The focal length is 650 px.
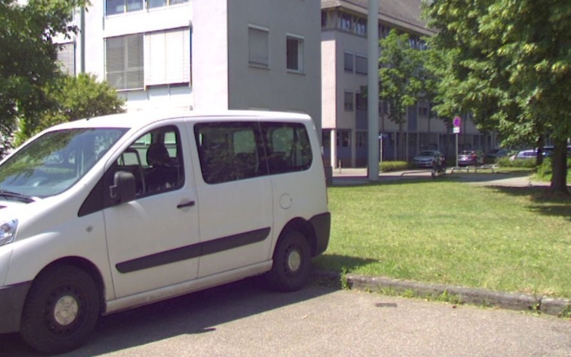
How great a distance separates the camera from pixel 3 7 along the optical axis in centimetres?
1151

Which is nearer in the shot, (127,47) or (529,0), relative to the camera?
(529,0)

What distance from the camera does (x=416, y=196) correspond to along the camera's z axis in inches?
813

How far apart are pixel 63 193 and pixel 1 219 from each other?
0.50 metres

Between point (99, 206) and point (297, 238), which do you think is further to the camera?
point (297, 238)

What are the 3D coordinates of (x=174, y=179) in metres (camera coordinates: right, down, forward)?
(-1.03, 0.01, 5.93)

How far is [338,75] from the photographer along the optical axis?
51.3 meters

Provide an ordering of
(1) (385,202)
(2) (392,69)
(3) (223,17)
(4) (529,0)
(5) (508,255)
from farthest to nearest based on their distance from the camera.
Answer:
1. (2) (392,69)
2. (3) (223,17)
3. (1) (385,202)
4. (4) (529,0)
5. (5) (508,255)

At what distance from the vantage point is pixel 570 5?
10.6 meters

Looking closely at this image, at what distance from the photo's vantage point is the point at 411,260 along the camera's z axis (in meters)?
8.16

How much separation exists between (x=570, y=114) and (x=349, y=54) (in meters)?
39.7

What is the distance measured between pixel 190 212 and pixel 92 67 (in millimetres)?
21909

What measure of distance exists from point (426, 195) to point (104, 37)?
45.1 ft

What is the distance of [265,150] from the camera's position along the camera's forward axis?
6799mm

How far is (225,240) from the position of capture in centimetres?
606

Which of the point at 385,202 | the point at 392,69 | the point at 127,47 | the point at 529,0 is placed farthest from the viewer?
the point at 392,69

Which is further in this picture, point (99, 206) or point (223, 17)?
point (223, 17)

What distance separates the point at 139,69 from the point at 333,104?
27672 millimetres

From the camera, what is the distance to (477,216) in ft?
47.4

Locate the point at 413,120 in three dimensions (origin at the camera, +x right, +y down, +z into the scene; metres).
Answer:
(11.90, -5.38, 64.27)

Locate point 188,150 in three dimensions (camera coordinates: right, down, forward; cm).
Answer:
(-89, -25, 588)

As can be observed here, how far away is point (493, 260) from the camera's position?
8.31 m

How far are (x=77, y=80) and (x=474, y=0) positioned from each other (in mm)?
14293
